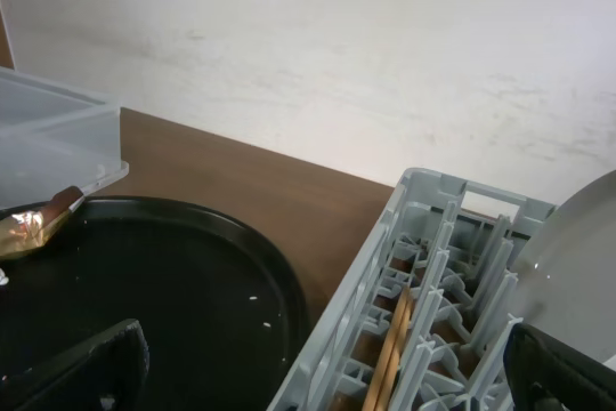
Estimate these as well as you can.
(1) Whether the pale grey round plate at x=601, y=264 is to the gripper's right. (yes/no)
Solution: yes
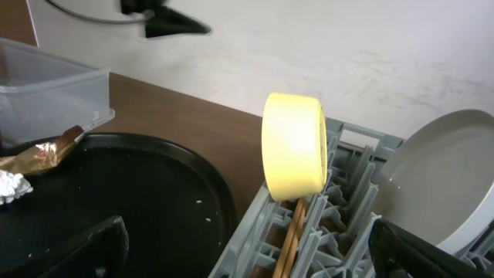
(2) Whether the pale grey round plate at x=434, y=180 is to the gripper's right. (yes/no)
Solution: yes
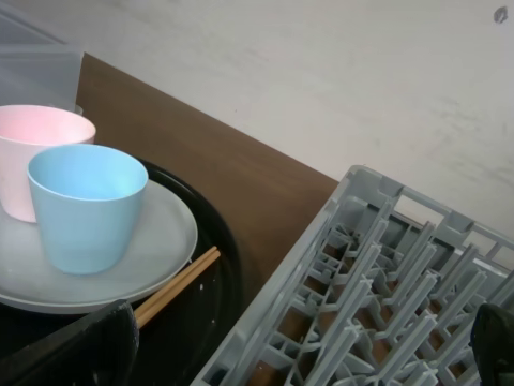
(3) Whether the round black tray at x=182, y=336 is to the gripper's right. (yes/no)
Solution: no
